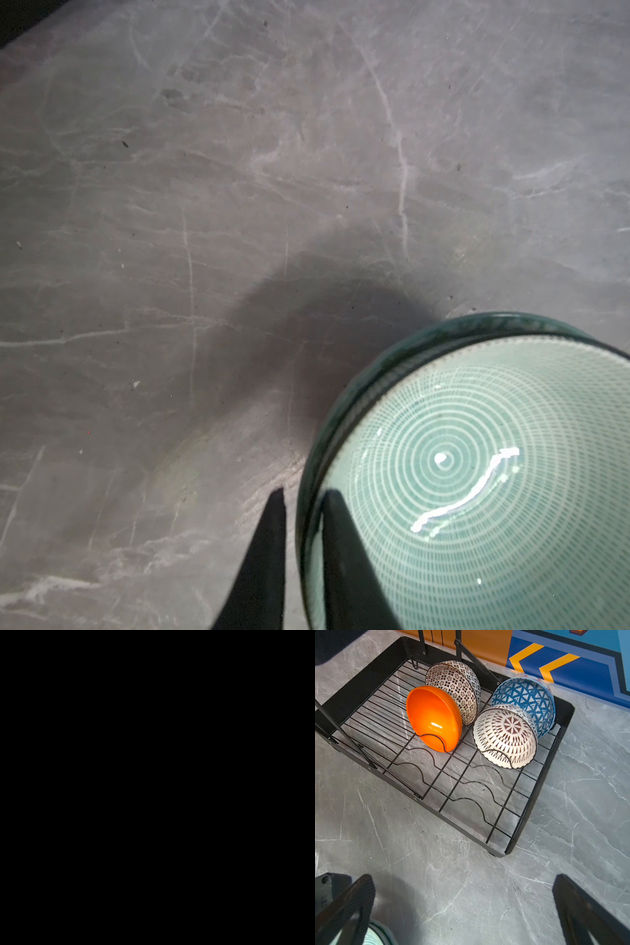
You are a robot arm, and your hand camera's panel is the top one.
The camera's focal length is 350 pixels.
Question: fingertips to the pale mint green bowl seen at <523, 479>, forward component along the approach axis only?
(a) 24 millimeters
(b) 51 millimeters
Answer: a

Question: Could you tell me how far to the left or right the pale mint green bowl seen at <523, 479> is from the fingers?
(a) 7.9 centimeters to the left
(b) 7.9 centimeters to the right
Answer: b

